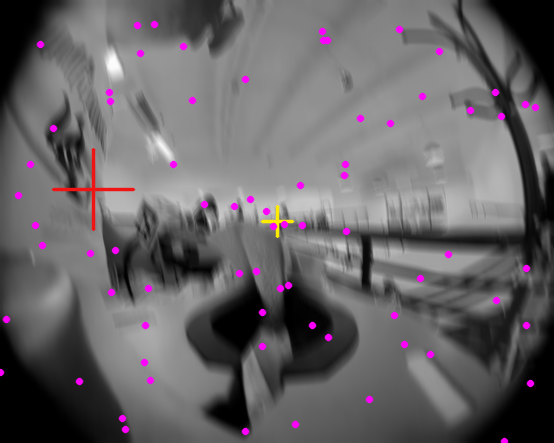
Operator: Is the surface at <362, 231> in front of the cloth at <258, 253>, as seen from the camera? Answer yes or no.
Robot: no
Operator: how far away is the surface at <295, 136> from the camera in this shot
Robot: 3.84 meters
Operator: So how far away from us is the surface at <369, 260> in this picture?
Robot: 0.77 meters
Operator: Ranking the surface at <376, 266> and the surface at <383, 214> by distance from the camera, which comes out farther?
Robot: the surface at <383, 214>
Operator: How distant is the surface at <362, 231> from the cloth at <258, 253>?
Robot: 0.96 meters
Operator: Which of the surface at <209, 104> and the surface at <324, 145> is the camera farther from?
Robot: the surface at <324, 145>
